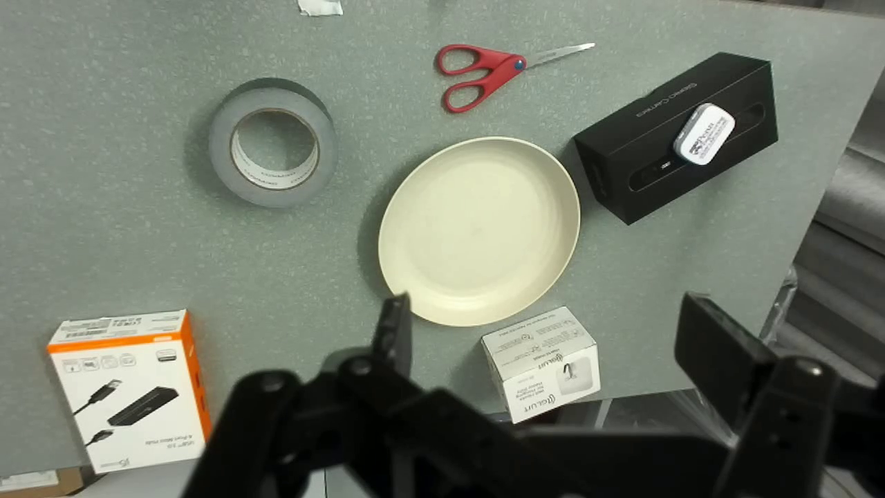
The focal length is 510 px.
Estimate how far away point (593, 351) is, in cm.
66.6
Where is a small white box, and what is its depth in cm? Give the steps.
Position in the image: (543, 364)
Opposite edges: (529, 319), (561, 405)
Size in pixels = √((561 − 529)² + (405 − 319)²) = 92 px
Actual size ≈ 12.3 cm
Depth = focal length × actual size ÷ size in pixels = 510 × 12.3 ÷ 92 = 68.2 cm
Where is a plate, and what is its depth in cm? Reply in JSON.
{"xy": [477, 227], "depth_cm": 62.5}
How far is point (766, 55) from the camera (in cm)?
62.0
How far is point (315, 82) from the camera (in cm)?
50.9
